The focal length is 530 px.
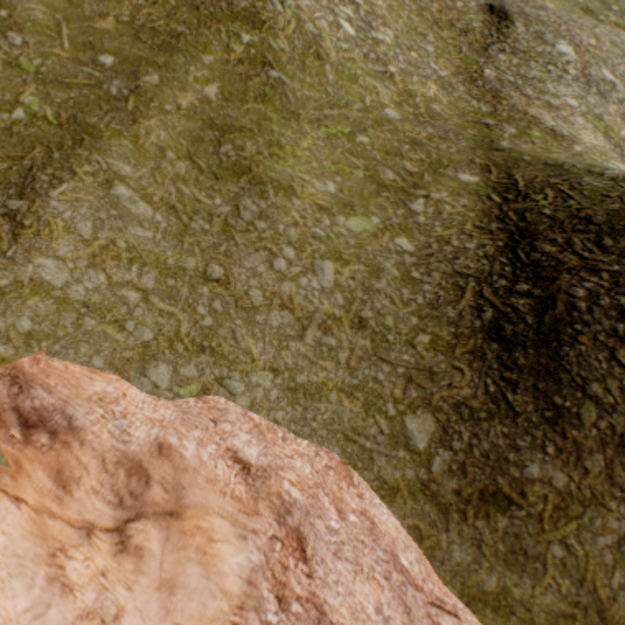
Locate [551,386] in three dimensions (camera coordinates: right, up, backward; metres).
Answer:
(9.26, -2.79, -22.82)

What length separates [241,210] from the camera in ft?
78.2

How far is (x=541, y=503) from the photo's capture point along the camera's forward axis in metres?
21.0

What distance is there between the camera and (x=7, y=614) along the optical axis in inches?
513

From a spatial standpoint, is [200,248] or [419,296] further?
[419,296]

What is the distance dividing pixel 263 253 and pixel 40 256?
9.27 metres

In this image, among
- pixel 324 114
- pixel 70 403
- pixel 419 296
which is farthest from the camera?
pixel 324 114

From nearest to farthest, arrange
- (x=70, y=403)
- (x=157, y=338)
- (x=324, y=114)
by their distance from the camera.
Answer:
(x=70, y=403) → (x=157, y=338) → (x=324, y=114)

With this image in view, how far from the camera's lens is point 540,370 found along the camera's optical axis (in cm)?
2314

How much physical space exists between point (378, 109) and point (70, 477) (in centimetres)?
2752

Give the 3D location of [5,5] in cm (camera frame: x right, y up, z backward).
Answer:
(-1628, 1633, -2478)

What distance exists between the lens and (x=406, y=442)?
70.5 ft

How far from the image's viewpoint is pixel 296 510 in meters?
17.1

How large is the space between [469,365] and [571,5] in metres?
61.1

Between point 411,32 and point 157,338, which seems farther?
point 411,32

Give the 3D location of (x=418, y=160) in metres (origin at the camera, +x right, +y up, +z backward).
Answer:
(5.95, 8.90, -31.06)

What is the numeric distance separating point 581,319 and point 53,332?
21.1 metres

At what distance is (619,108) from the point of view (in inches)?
1903

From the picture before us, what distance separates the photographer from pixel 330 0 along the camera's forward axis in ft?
119

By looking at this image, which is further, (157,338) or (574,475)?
(574,475)

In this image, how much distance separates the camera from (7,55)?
77.6 ft

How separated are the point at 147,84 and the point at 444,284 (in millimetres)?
17924

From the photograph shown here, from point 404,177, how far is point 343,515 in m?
18.7
